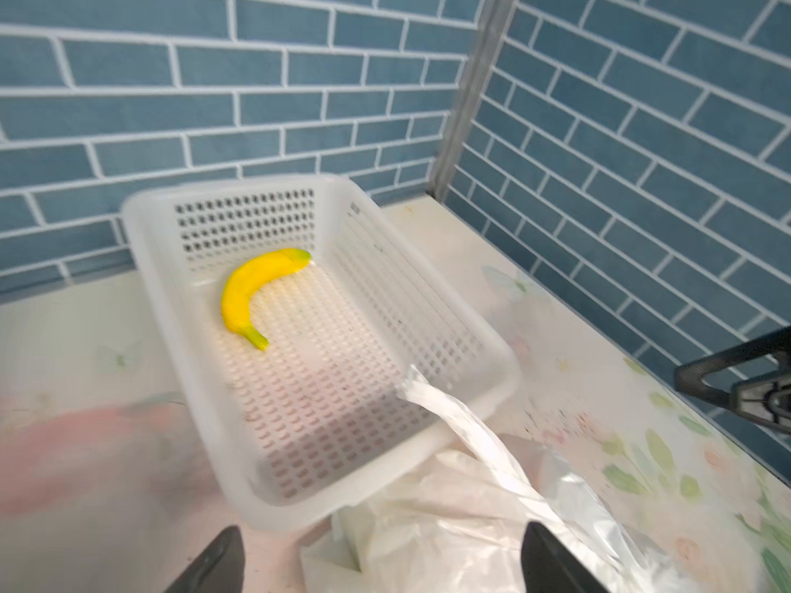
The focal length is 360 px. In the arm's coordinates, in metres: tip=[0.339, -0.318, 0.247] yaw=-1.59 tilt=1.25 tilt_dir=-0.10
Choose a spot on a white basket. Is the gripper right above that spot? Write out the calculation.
White basket: pixel (308, 431)
Going straight down, the gripper lands: below the picture
Gap right in the picture ≈ -0.010 m
Gap up in the picture ≈ 0.155 m
Picture right, in the arm's axes = (cos(yaw), sin(yaw)) = (cos(-1.59), sin(-1.59)) = (-0.019, -1.000)
Picture up, in the arm's axes = (-sin(yaw), cos(yaw)) = (1.000, -0.019)
Move = gap right × picture right + gap up × picture up = -0.010 × (-0.019, -1.000) + 0.155 × (1.000, -0.019) = (0.155, 0.007) m
New position = tip + move = (0.339, -0.318) + (0.155, 0.007) = (0.494, -0.311) m
Length of the move = √(0.155² + 0.007²) = 0.155 m
Lined up (within 0.02 m)? 0.155 ≥ 0.02, so no
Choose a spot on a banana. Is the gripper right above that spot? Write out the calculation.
Banana: pixel (275, 264)
Going straight down, the gripper lands: below the picture
Gap right in the picture ≈ -0.079 m
Gap up in the picture ≈ 0.343 m
Picture right, in the arm's axes = (cos(yaw), sin(yaw)) = (cos(-1.59), sin(-1.59)) = (-0.019, -1.000)
Picture up, in the arm's axes = (-sin(yaw), cos(yaw)) = (1.000, -0.019)
Move = gap right × picture right + gap up × picture up = -0.079 × (-0.019, -1.000) + 0.343 × (1.000, -0.019) = (0.345, 0.072) m
New position = tip + move = (0.339, -0.318) + (0.345, 0.072) = (0.684, -0.246) m
Length of the move = √(0.345² + 0.072²) = 0.352 m
Lined up (within 0.02 m)? 0.352 ≥ 0.02, so no
